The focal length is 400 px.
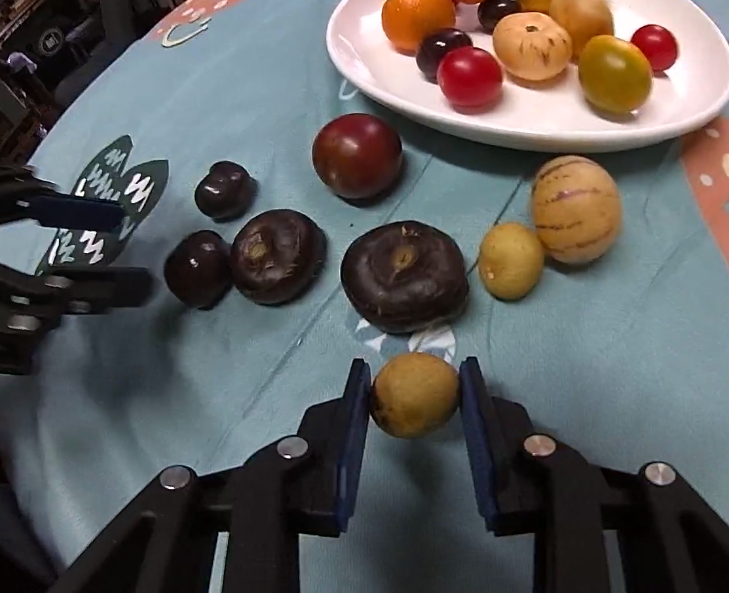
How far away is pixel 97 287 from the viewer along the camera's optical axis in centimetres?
13.2

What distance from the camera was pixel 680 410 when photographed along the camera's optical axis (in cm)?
11.2

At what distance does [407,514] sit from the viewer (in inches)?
5.02

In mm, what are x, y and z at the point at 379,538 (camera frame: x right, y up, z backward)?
(3, -87, -126)

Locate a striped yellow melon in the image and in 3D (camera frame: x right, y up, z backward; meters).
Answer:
(576, 209), at (0.070, 0.029, -0.119)

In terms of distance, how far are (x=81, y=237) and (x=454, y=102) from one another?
26.7 cm

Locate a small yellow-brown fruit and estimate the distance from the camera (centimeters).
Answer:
(415, 394), 10.6 centimeters

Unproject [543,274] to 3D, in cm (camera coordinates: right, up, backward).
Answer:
(7.1, 0.8, -14.8)

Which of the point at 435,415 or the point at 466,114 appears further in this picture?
the point at 466,114

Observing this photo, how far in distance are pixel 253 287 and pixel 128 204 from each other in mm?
145

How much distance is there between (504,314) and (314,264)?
0.264 ft

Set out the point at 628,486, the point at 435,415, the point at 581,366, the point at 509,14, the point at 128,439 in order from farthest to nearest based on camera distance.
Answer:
the point at 509,14 > the point at 128,439 > the point at 581,366 > the point at 435,415 > the point at 628,486

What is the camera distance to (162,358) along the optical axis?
0.179 metres

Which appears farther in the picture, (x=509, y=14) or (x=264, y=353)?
(x=509, y=14)

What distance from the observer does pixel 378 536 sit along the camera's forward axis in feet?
0.415

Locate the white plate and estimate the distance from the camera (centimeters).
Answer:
(704,103), 12.6 centimeters

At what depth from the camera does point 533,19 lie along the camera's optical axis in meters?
0.162

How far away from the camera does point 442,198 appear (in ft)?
0.566

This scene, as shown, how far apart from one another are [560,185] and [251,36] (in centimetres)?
30.6

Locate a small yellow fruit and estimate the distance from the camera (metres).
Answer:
(511, 259), 0.134 metres

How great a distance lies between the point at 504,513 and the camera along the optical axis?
64 millimetres
